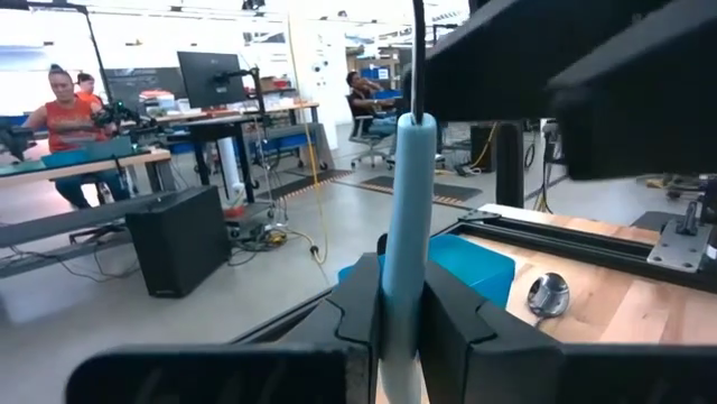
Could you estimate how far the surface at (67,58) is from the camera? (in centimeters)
341.8 cm.

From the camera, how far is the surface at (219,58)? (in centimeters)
289.5 cm.

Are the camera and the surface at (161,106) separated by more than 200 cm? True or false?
True.

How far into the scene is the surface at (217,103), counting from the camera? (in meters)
2.953 m.

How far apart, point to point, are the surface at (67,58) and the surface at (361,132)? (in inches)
128.6 in.

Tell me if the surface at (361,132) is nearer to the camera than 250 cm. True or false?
False.

